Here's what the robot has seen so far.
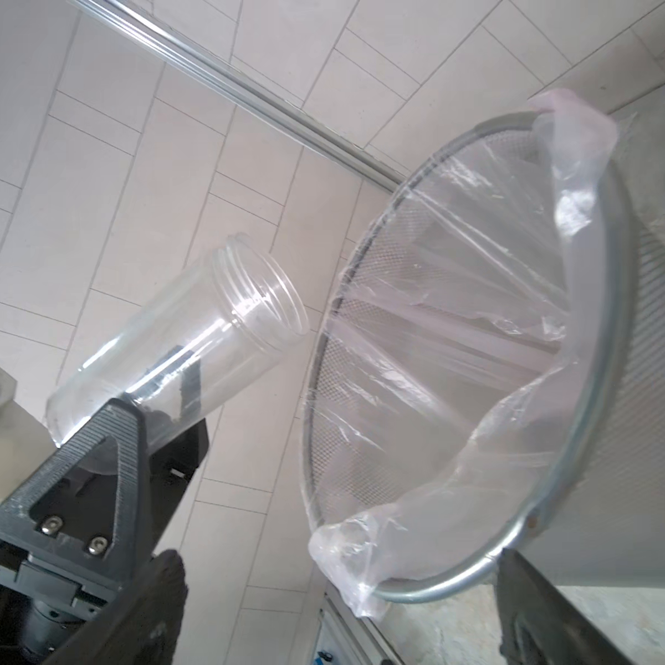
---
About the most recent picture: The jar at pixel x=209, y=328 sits 18.3 cm from the camera.
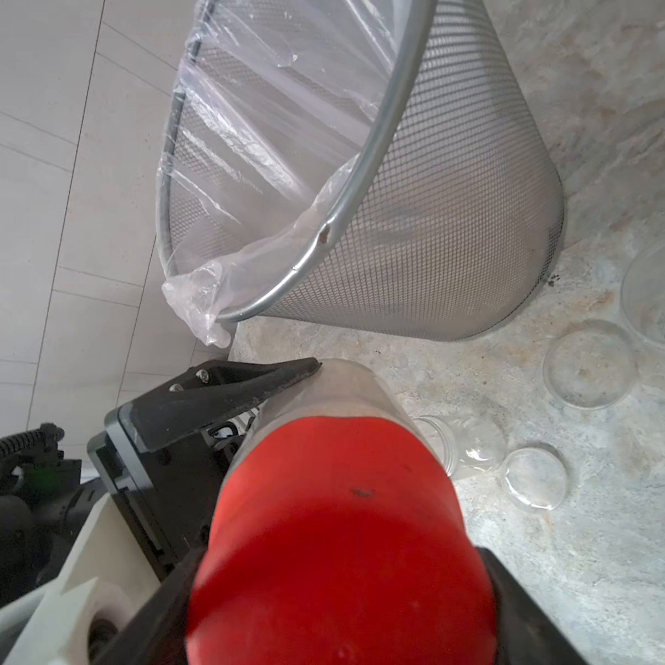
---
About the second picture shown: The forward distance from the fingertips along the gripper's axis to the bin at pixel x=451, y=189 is 16.2 cm.
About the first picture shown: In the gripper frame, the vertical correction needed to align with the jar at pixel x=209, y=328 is 1.6 cm up.
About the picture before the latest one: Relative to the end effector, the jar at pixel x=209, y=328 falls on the left.
